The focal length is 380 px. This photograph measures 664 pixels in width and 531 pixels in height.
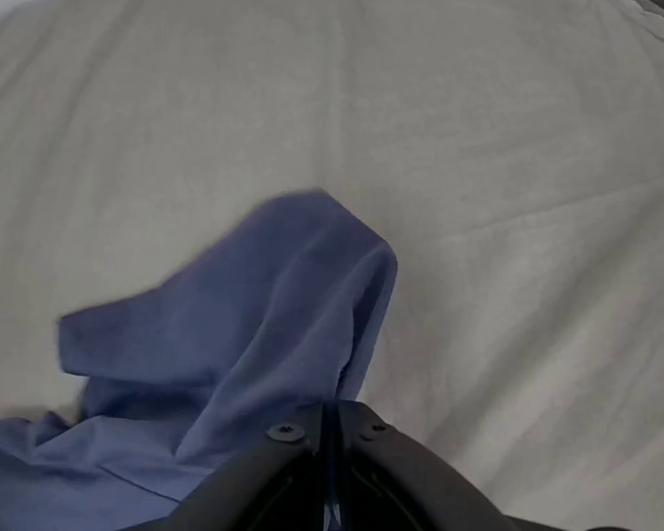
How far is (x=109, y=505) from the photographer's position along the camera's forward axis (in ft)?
0.505

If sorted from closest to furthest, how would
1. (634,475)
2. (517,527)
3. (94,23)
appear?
(517,527)
(634,475)
(94,23)

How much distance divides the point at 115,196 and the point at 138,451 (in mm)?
169

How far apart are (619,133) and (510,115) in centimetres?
10.4

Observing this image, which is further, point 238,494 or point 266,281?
point 266,281

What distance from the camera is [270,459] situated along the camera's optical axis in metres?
0.078

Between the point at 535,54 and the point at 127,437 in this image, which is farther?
the point at 535,54

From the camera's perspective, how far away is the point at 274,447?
8.3cm

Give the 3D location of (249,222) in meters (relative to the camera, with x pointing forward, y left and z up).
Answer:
(0.214, 0.047, 0.024)

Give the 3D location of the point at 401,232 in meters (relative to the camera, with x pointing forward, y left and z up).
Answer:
(0.217, -0.040, 0.019)

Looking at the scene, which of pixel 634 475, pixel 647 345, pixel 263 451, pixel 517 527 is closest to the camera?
pixel 517 527

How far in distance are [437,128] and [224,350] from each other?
202 millimetres

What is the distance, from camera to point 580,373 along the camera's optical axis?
175 mm

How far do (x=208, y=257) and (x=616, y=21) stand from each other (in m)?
0.549

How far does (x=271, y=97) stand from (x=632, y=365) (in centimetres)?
31.0

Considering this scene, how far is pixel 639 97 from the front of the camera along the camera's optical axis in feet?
0.878

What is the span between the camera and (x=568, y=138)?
0.245m

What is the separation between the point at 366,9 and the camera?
13.38 inches

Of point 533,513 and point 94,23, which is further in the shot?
point 94,23

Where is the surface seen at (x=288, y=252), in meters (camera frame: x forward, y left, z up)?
(0.195, 0.022, 0.007)

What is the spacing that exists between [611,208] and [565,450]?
16.4 centimetres

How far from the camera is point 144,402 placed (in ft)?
0.589

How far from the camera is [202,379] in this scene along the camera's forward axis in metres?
0.178
